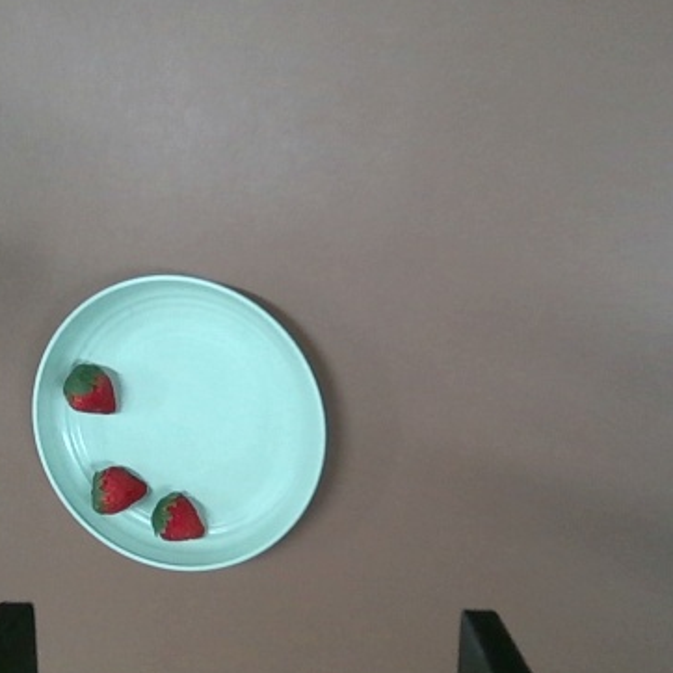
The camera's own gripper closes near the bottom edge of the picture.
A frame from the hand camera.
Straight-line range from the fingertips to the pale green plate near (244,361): 31.4 centimeters.
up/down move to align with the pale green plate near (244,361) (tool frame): 4.6 centimeters up.
